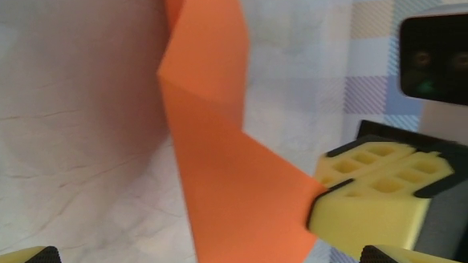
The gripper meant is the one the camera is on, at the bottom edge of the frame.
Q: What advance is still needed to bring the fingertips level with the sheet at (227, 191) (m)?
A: 0.024 meters
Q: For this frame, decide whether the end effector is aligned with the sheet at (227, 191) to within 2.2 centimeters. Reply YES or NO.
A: YES
